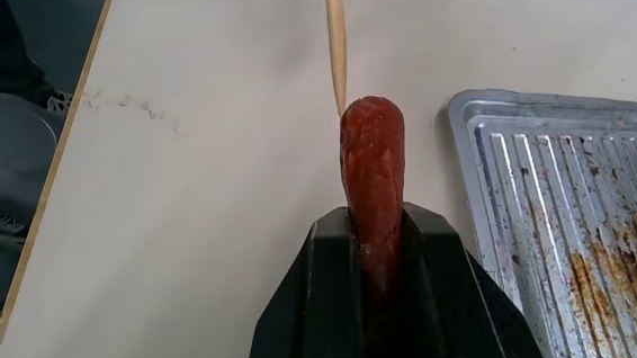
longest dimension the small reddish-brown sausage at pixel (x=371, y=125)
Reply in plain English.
I'd say 0.038 m.
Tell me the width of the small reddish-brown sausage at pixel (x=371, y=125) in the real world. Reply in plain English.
0.010 m, roughly.
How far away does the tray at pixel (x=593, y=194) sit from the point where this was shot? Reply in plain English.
0.215 m from the camera.
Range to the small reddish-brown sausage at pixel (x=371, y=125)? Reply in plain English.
Roughly 0.084 m from the viewpoint.
